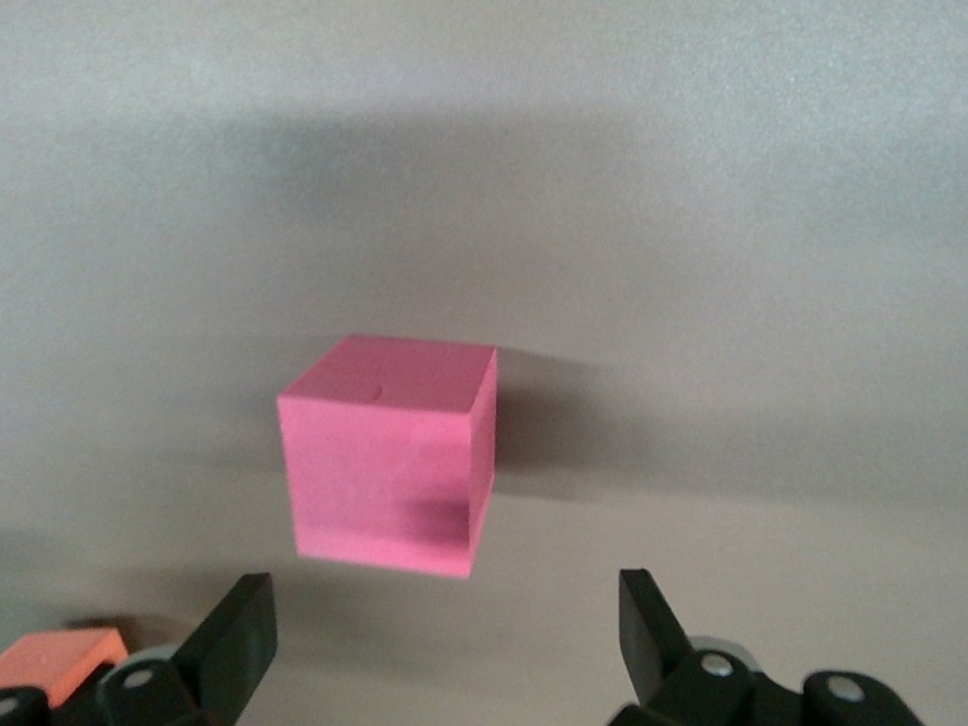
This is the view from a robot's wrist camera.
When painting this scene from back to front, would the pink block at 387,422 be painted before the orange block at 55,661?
no
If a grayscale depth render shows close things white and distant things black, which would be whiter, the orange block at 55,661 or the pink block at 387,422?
the pink block
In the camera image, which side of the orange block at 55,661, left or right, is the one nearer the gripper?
right
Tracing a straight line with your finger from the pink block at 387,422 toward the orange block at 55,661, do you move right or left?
left
